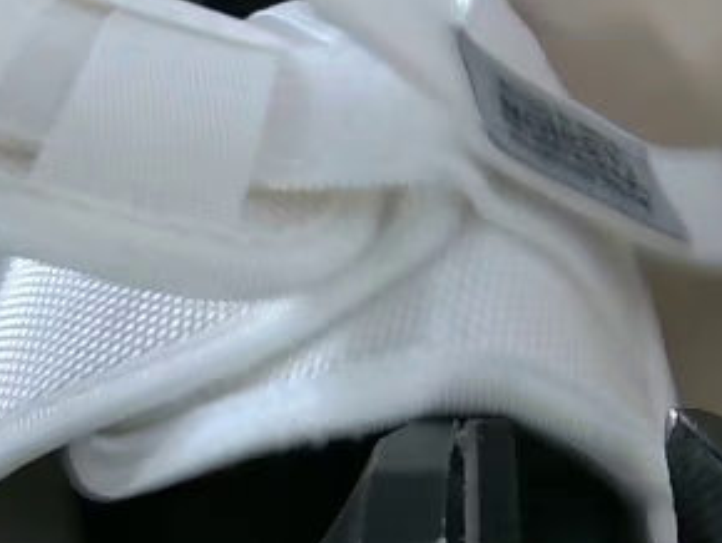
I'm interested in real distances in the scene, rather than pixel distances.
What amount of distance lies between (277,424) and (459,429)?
0.019 m

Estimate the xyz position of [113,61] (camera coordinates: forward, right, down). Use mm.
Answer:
(93, -22, -19)

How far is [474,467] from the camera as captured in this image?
0.082m

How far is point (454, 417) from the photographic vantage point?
95mm

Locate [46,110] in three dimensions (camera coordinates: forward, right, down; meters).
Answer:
(0.090, -0.027, -0.014)

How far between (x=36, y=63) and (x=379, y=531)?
5.1 cm

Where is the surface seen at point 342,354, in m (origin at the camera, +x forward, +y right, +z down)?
(0.099, -0.002, 0.009)

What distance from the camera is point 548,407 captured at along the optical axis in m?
0.096

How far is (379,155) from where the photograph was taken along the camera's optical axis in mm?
100

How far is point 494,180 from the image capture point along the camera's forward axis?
10.5cm

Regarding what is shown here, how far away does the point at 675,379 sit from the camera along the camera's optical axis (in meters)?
0.144

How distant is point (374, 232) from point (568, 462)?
32 mm

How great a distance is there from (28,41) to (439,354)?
46 mm

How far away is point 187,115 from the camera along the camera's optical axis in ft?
0.311

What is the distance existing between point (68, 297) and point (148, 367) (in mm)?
16

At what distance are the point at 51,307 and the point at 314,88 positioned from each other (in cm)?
3.9

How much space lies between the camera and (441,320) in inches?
3.87

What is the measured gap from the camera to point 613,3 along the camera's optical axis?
187 mm
